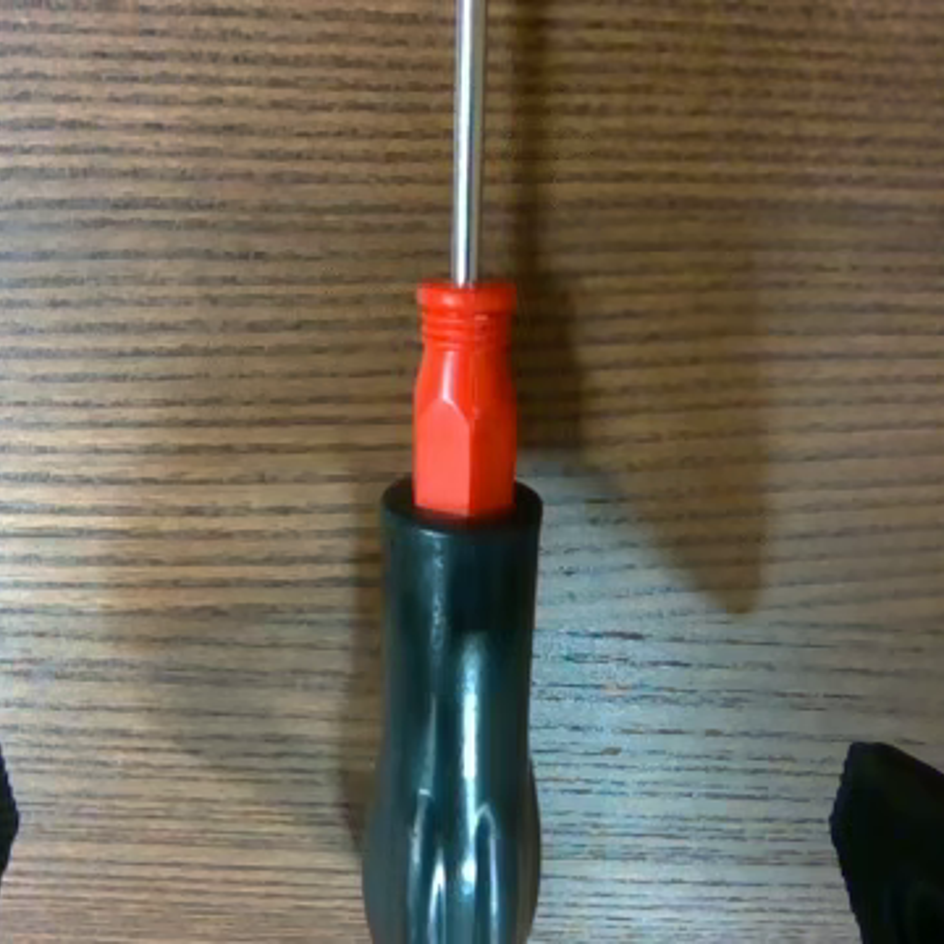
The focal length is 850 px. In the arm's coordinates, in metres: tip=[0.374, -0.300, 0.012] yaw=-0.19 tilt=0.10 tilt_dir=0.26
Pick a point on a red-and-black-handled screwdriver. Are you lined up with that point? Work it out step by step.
Red-and-black-handled screwdriver: at (452, 843)
Going straight down, the gripper lands at: (421, 767)
Error right in the image ≈ 0.004 m
Error up in the image ≈ -0.010 m
Image right, in the arm's axes = (cos(yaw), sin(yaw)) = (cos(-0.19), sin(-0.19)) = (0.982, -0.189)
Image up, in the arm's axes = (-sin(yaw), cos(yaw)) = (0.189, 0.982)
Move = error right × image right + error up × image up = 0.004 × (0.982, -0.189) + (-0.010) × (0.189, 0.982) = (0.002, -0.011) m
Target = tip + move = (0.374, -0.300) + (0.002, -0.011) = (0.376, -0.311) m
Distance to move = √(0.002² + (-0.011)²) = 0.011 m
Lined up (within 0.02 m)? 0.011 < 0.02, so yes
